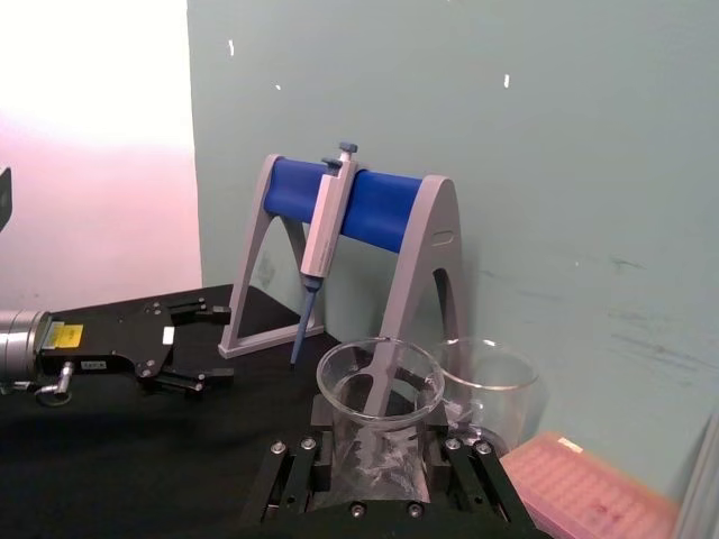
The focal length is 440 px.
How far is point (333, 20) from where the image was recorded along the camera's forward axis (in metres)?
0.586

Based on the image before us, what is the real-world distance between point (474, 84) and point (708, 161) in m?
0.212

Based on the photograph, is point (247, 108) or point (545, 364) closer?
point (545, 364)

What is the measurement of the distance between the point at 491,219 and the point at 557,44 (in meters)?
0.160

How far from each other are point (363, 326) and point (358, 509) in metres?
0.526

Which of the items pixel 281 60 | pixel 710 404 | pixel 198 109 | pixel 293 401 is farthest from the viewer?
pixel 198 109

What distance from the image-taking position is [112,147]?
3.110 feet

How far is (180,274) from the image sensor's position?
3.641 feet

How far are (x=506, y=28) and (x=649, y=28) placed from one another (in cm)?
12.2

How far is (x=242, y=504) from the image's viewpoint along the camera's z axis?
36.6 centimetres

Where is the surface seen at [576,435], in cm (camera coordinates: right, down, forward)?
(20.0, 15.0, 39.8)

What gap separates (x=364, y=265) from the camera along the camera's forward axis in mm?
612

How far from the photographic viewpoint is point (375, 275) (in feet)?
1.953

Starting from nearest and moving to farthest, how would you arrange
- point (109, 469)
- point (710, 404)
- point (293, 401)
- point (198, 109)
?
point (710, 404) < point (109, 469) < point (293, 401) < point (198, 109)

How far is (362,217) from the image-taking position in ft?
1.423

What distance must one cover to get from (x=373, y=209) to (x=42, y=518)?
1.223ft

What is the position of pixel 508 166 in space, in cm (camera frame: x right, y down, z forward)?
(14.3, -9.7, 41.5)

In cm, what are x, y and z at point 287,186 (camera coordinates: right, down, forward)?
(-8.5, -10.1, 54.0)

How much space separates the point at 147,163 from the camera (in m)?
0.994

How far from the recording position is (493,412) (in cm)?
36.4

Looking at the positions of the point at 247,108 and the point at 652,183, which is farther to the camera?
the point at 247,108

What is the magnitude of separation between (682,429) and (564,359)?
97 mm
